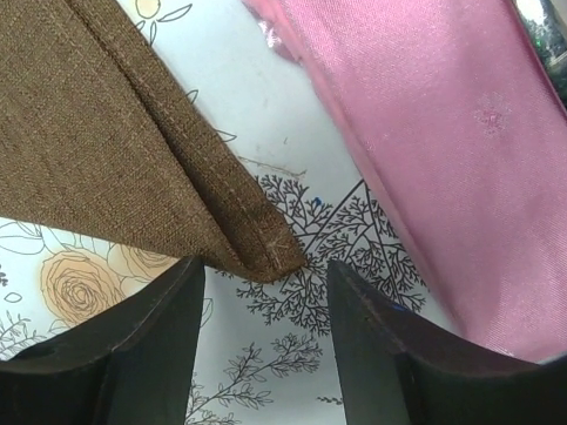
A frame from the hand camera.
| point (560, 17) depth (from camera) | 10.9 cm. |
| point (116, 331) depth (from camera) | 8.5 cm. |
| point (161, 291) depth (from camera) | 11.0 cm. |
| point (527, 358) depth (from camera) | 13.6 cm. |
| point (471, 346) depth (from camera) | 8.1 cm. |
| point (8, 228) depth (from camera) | 17.7 cm. |
